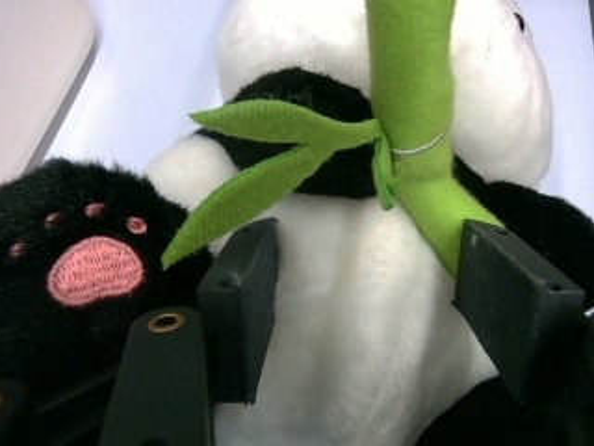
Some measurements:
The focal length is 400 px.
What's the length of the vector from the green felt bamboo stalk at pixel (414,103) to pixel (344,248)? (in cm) Straight line: 4.3 centimeters.
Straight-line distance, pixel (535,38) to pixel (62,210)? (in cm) I'd say 27.9 centimeters.
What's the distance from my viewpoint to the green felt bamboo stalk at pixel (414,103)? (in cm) It's roughly 10.3 centimeters from the lens.
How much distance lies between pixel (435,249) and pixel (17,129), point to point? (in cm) Straight line: 22.4 centimeters.
